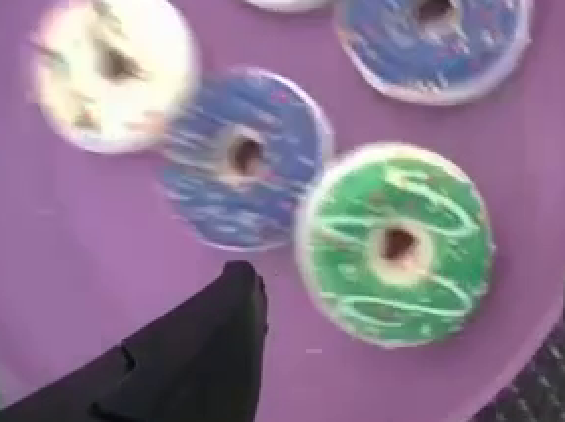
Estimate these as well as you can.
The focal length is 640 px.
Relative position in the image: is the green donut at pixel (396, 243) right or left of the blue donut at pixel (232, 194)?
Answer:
right
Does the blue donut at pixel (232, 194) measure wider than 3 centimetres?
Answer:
yes
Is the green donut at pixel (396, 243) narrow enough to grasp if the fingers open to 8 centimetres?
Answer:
yes
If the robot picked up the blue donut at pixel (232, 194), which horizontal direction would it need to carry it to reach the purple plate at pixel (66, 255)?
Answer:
left
